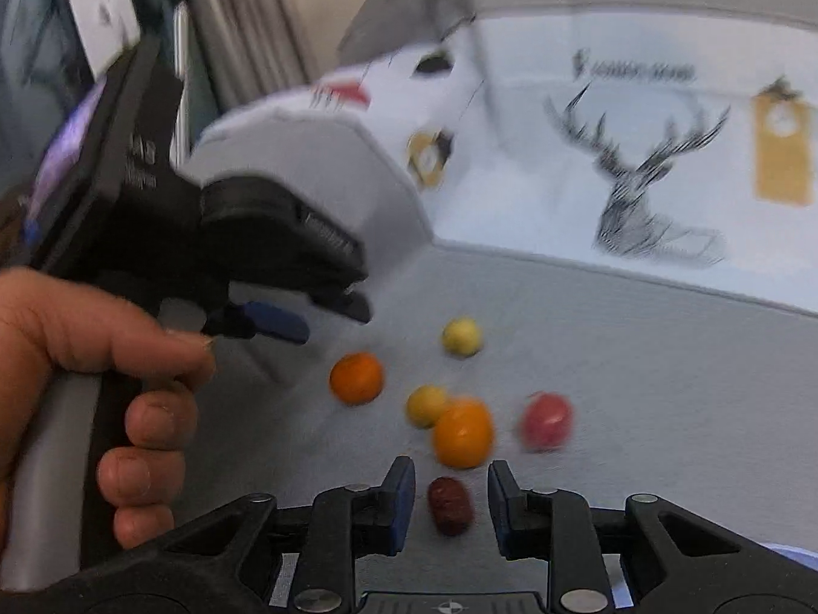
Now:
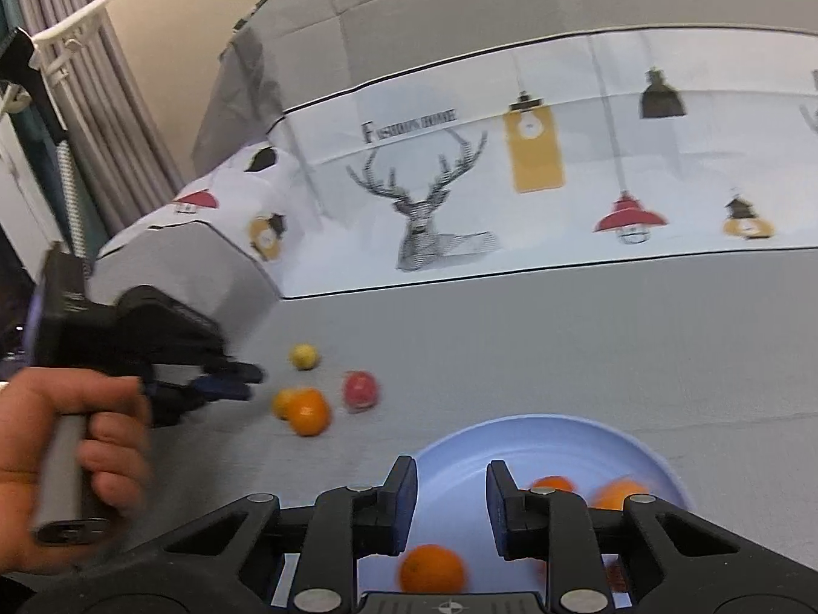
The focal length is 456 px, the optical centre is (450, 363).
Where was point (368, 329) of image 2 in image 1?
[554, 322]
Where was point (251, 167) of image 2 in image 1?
[416, 72]
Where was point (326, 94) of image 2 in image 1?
[534, 2]
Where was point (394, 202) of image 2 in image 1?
[598, 158]
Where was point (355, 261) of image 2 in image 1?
[536, 218]
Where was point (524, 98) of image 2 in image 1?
[781, 84]
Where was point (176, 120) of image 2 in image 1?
[324, 9]
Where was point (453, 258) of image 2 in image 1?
[669, 254]
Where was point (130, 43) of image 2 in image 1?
out of view
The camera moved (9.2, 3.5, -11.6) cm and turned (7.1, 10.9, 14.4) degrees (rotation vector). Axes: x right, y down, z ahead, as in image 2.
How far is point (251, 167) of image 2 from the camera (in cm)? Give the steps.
In image 1: (416, 72)
Lens distortion: too large to triangulate
Estimated depth ≈ 58.4 cm
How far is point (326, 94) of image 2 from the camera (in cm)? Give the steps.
In image 1: (534, 2)
Lens distortion: too large to triangulate
Estimated depth ≈ 52.8 cm
